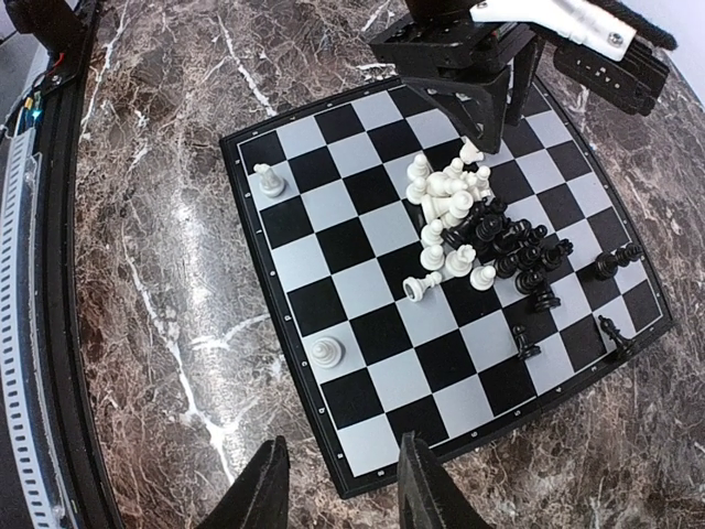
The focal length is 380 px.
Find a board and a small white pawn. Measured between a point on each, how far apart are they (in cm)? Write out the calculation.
Board: at (432, 368), depth ≈ 22.6 cm
Small white pawn: at (414, 287), depth ≈ 22.5 cm
Gap across the image ≈ 5.3 cm
Depth gap = 22.6 − 22.5 = 0.1 cm
Total distance = √(gap across the image² + depth gap²) = √(5.3² + 0.1²) = 5.3 cm
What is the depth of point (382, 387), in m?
0.225
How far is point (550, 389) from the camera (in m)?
0.214
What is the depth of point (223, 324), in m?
0.260
